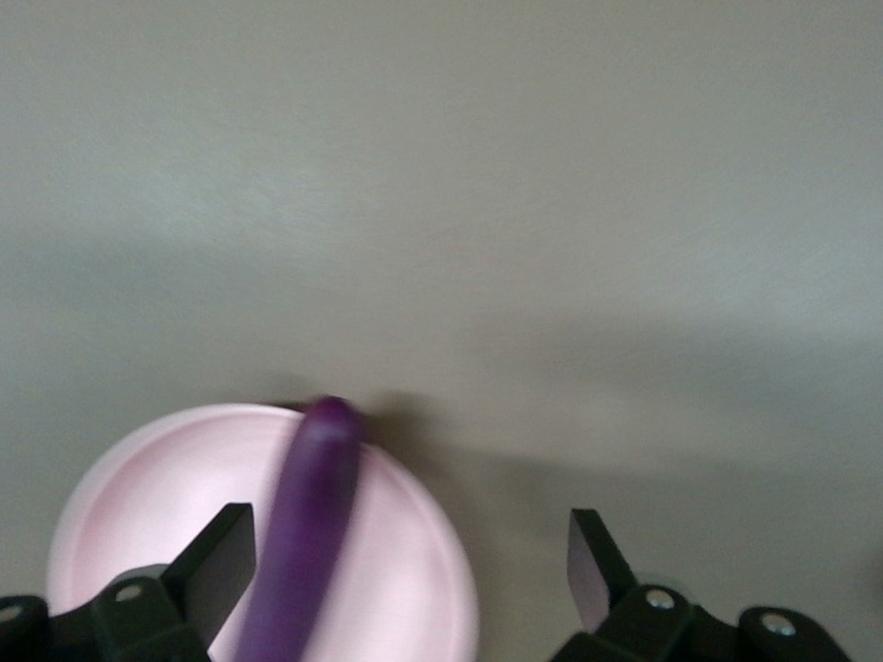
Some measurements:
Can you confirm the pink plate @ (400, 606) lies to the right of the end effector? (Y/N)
N
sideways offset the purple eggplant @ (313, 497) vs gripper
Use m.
left by 0.041
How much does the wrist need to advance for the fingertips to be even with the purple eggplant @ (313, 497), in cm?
4.2
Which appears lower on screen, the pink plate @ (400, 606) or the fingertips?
the pink plate @ (400, 606)
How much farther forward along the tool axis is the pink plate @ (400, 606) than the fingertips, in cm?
8.9
